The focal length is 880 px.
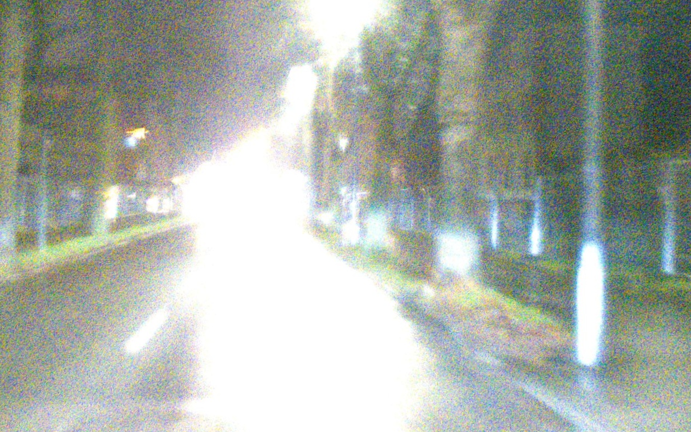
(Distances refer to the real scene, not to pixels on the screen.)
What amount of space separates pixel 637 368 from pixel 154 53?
36.7 metres

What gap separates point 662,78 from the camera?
3513 cm

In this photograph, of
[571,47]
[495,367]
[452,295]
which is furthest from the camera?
[571,47]

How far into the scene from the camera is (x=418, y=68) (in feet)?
76.2

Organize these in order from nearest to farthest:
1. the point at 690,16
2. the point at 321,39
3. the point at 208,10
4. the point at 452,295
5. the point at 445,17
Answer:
the point at 452,295 < the point at 445,17 < the point at 208,10 < the point at 690,16 < the point at 321,39

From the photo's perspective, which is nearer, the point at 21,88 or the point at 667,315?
the point at 667,315

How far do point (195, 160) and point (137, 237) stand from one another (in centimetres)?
3738

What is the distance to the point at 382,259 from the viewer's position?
67.1 feet

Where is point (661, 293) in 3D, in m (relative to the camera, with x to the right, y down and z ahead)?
(5.02, 1.17, 14.50)

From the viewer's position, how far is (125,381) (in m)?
6.97

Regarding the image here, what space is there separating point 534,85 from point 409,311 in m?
40.4

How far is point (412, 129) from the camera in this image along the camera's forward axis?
2310 centimetres

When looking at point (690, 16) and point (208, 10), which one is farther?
point (690, 16)

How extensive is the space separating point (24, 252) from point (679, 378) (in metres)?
16.9

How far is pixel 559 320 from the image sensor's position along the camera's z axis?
10669 mm

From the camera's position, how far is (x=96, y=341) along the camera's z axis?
28.8 feet

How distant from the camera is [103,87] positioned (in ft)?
95.5

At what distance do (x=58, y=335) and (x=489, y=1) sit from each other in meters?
8.31

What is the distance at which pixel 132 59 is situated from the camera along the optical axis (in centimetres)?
4140

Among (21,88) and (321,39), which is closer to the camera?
(21,88)

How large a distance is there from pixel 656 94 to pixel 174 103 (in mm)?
30629

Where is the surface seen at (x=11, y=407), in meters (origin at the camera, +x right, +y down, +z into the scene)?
(-2.35, 1.29, 6.12)

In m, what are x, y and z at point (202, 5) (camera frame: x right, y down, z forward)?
(-5.25, -7.36, 32.06)
